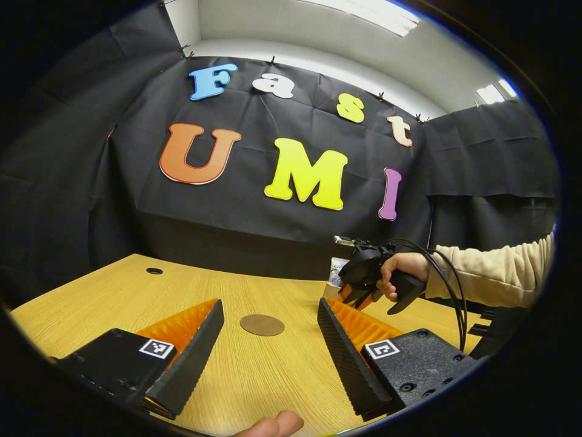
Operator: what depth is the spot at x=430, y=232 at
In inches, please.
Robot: 35 in.
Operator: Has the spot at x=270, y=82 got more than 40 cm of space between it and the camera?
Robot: Yep.
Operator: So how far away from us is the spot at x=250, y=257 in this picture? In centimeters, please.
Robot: 67 cm.
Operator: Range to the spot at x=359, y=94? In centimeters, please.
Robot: 93 cm.
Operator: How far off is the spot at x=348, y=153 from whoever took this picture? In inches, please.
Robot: 33 in.
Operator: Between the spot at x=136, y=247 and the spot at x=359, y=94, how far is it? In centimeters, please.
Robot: 147 cm.
